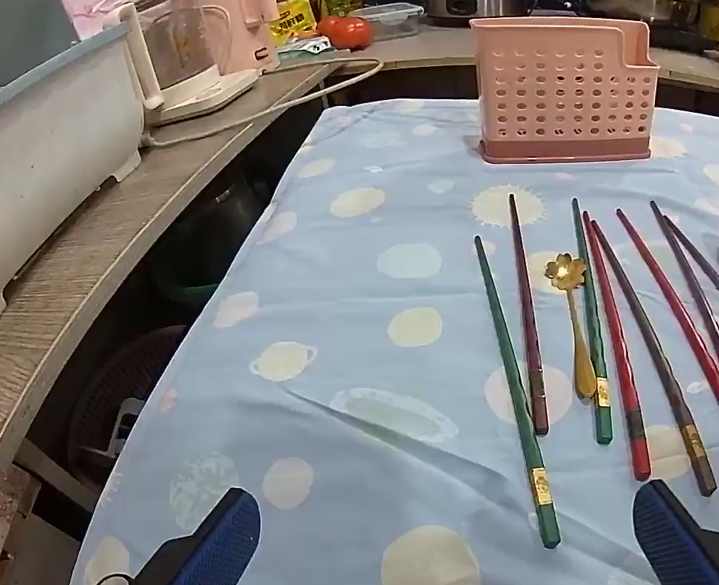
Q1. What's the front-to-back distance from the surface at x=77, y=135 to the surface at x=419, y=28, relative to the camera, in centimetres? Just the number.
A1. 59.7

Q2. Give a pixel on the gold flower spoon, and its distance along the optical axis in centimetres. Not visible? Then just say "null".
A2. x=572, y=314, 27.4 cm

